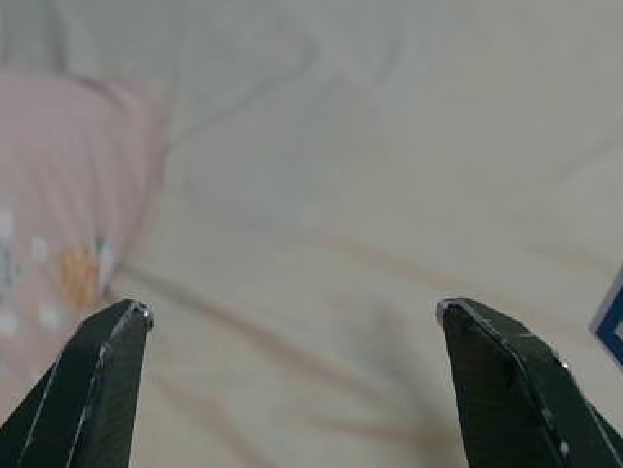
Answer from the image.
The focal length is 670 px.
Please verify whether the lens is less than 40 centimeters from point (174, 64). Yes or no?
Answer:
no
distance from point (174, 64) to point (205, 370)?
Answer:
40.6 centimeters
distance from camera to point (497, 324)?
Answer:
10.0 centimeters
